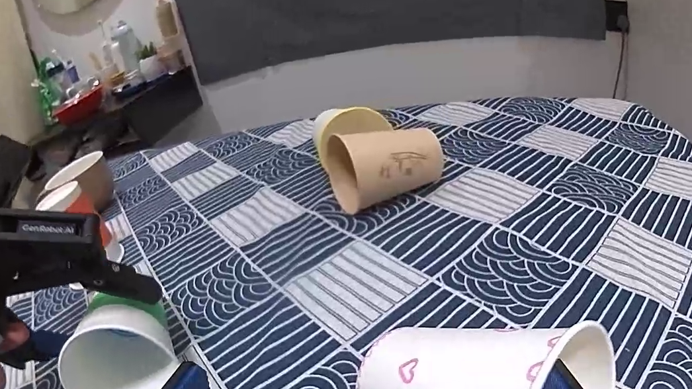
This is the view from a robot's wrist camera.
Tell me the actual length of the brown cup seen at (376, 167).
10.5 cm
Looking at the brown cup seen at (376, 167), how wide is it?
5.5 cm
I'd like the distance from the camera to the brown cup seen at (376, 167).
31.7 cm
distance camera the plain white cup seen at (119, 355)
21.3 cm
